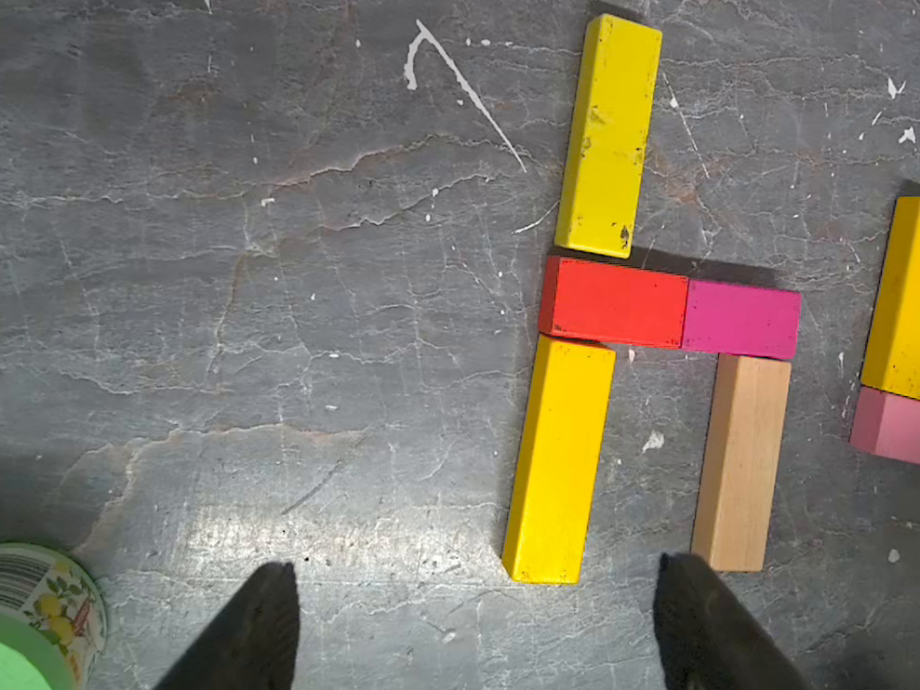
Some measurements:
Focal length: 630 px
**Question:** fingertips to the short pink block seen at (905, 430), forward component along the tool axis only? (in centimetres)
**Answer:** approximately 16.9 cm

**Question:** Compared with the jaws, is the short pink block seen at (905, 430) on the left or the right?
**Answer:** right

